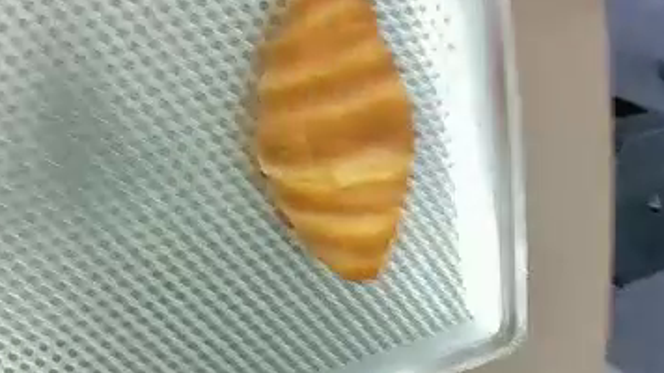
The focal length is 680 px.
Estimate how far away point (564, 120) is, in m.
0.359
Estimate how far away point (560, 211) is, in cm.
37.6
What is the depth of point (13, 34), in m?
0.266
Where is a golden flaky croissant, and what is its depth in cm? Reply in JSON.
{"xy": [334, 107], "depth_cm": 27.0}
